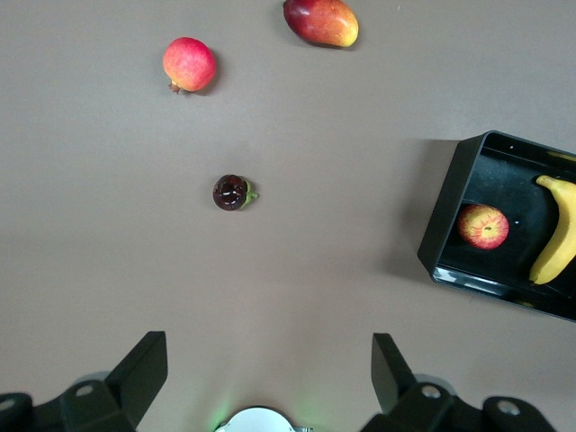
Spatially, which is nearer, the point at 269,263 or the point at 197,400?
the point at 269,263

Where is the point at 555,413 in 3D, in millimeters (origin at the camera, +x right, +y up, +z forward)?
(527, -385, 690)

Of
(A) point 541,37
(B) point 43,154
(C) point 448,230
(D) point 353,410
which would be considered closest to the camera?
(C) point 448,230

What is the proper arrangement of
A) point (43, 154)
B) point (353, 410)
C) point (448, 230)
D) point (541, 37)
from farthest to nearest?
point (353, 410) > point (43, 154) > point (541, 37) > point (448, 230)

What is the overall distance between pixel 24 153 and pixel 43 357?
41.3cm

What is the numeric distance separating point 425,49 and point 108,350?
0.82 m

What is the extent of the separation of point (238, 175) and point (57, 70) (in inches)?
14.21

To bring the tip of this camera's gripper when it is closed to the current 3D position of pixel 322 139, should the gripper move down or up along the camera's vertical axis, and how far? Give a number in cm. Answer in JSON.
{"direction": "up", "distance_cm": 20.1}

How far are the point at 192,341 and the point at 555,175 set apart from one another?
73.7 cm

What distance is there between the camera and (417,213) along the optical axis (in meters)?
0.63

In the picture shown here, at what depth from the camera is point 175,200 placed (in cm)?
63.7

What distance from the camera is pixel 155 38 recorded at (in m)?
0.58

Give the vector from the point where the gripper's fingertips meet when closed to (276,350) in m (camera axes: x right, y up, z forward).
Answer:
(-0.017, -0.196, 0.523)

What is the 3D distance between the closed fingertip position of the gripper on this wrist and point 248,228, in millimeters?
484

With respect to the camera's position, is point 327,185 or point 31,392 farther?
point 31,392

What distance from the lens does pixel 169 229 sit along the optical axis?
647mm

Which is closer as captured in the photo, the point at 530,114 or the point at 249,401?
the point at 530,114

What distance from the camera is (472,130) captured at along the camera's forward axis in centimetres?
59.4

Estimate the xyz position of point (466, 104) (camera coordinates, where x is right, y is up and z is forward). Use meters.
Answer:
(0.298, 0.195, 0.586)

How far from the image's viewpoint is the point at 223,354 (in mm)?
693

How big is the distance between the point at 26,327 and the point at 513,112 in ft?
3.28

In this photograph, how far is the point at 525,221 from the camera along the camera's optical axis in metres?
0.62

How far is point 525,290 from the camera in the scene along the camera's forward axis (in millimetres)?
644

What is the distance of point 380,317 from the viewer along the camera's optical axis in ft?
2.18

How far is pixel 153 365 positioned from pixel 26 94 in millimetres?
685

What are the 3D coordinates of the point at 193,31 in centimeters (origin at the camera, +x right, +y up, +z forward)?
(-16.4, 31.5, 58.0)

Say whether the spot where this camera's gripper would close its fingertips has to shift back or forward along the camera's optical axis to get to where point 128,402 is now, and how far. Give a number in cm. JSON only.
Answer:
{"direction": "back", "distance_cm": 4.7}
